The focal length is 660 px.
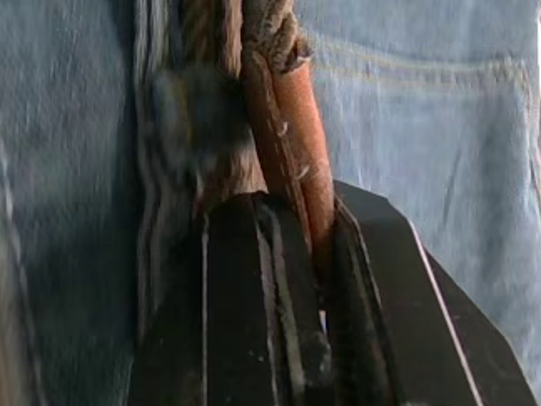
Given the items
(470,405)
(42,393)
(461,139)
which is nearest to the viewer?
(470,405)

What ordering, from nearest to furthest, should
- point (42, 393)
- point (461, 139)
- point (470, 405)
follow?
point (470, 405), point (42, 393), point (461, 139)

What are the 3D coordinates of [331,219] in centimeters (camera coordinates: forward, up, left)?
(8.1, -0.2, -0.7)

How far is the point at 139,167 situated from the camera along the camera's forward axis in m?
0.09

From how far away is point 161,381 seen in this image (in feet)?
0.20

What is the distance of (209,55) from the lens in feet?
0.30

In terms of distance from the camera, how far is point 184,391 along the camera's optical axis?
60 mm

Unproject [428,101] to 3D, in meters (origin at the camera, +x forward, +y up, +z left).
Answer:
(0.232, 0.036, -0.055)

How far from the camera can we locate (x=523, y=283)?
0.26 m

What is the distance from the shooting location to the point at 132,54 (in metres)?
0.09

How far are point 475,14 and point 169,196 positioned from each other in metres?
0.21

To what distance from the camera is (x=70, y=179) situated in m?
0.08

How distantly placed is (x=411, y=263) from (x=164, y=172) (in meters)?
0.04

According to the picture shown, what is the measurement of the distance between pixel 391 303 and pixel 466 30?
0.709 ft

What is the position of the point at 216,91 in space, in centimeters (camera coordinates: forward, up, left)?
(8.8, 1.5, 0.8)

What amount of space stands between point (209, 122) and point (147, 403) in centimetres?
4.1

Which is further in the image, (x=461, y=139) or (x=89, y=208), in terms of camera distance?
(x=461, y=139)

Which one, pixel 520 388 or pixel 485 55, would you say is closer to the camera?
pixel 520 388

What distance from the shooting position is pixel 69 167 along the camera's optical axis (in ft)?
0.27

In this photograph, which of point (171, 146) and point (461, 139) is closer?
point (171, 146)

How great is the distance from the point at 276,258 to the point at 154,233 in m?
0.02

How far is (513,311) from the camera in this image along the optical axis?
25.5cm
